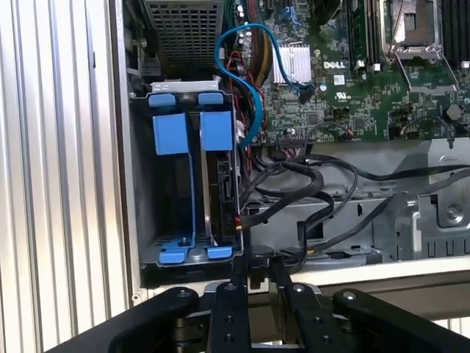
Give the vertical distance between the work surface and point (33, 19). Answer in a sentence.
It's 0 mm up.
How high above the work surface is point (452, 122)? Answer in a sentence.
It's 17 mm up.
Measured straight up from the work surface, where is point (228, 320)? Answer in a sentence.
Its height is 260 mm.
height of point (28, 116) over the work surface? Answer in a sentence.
Its height is 0 mm.
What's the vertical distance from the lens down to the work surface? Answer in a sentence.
The camera is at 349 mm.
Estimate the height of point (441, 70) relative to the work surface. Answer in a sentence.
Its height is 17 mm.
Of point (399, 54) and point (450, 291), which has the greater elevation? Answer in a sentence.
It's point (450, 291).
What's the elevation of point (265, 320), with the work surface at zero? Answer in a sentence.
Its height is 165 mm.
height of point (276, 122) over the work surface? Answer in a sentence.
It's 17 mm up.
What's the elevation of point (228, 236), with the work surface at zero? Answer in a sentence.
It's 147 mm up.
